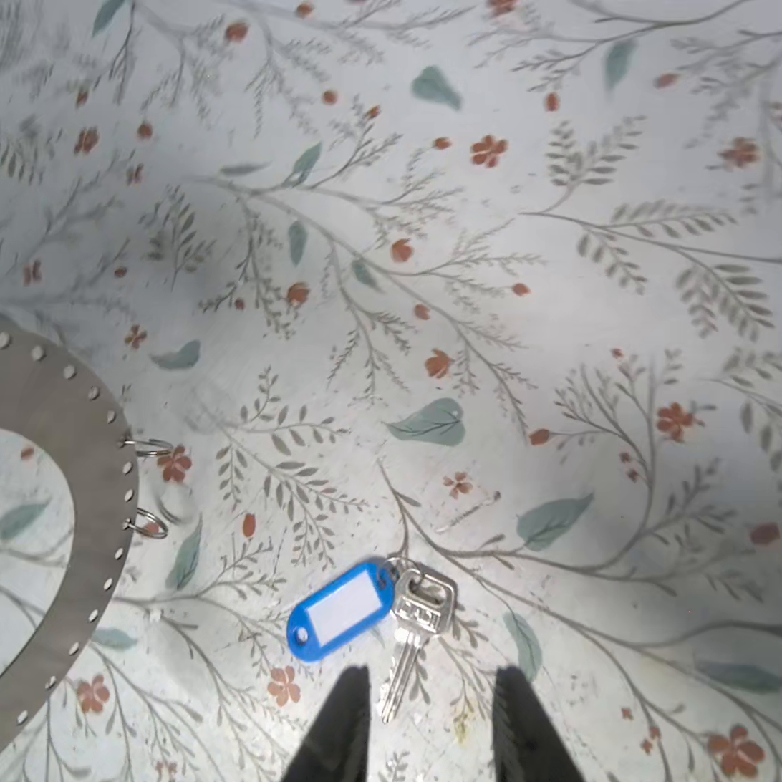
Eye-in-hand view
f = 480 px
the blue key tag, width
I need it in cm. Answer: 2.2 centimetres.
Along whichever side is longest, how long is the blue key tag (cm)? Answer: 4.9 centimetres.
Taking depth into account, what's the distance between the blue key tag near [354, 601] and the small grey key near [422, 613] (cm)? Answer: 2.7 centimetres.
